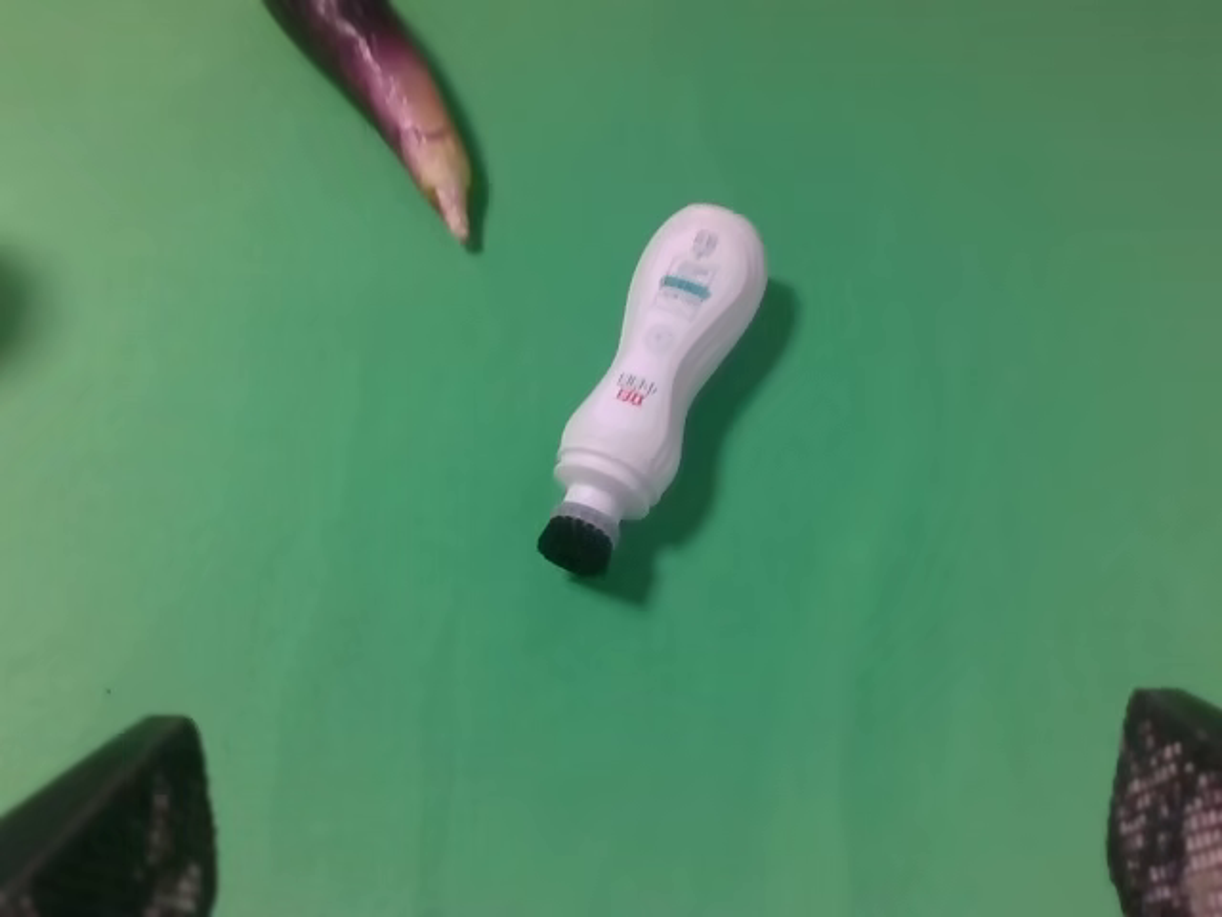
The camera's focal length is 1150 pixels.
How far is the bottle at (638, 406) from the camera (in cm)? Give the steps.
Real size ≈ 15.0 cm
Opposite edges: (560, 566), (734, 213)
Size in the image = √((734 - 560)² + (566 - 213)²) = 394 px
Distance from the camera = focal length · real size / size in the image = 1150 · 15.0 / 394 = 43.8 cm
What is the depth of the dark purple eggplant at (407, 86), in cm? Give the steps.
Real size ≈ 3.3 cm
Opposite edges: (369, 118), (429, 68)
Size in the image = √((429 - 369)² + (118 - 68)²) = 78 px
Distance from the camera = focal length · real size / size in the image = 1150 · 3.3 / 78 = 48.7 cm
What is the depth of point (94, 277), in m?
0.48
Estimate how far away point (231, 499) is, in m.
0.44
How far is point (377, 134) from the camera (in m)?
0.51
